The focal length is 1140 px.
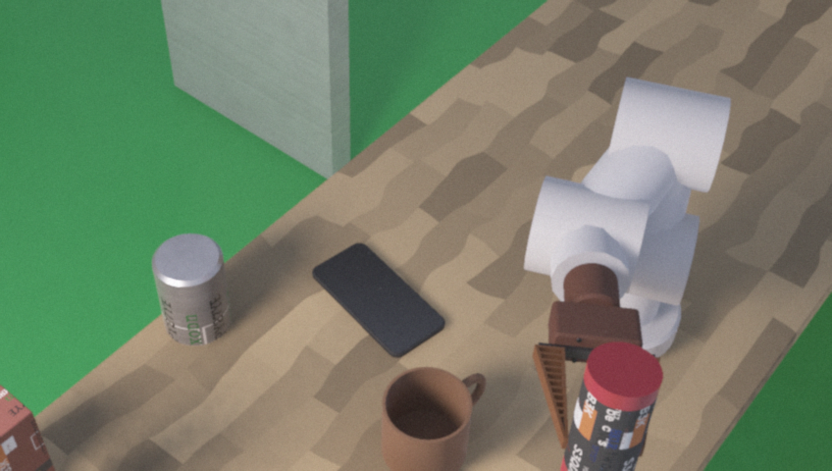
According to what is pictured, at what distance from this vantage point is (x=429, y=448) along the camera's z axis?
43.13 inches

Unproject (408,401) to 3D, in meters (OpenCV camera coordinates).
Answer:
(-0.008, 0.173, 1.181)

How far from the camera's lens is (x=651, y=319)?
4.103 feet

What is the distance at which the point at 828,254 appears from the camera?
1.373 m

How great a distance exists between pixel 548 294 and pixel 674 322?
14.8cm

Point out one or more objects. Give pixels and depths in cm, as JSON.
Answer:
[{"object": "can", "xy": [192, 288], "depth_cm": 117.5}, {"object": "phone", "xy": [379, 299], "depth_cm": 129.3}]

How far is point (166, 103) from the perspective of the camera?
2.575 meters

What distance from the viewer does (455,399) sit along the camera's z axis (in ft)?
3.808

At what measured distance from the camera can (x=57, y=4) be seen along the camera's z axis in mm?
2805

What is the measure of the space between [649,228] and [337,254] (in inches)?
14.84

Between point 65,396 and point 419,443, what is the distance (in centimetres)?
39.1

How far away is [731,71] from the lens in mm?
1600

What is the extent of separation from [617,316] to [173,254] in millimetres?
471

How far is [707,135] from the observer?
1.106 metres

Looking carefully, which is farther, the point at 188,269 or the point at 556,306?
the point at 188,269

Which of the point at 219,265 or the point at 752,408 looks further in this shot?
the point at 752,408

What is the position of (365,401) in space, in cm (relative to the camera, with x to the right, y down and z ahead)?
(-5.4, 17.7, 120.9)

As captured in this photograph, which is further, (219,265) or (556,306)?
(219,265)
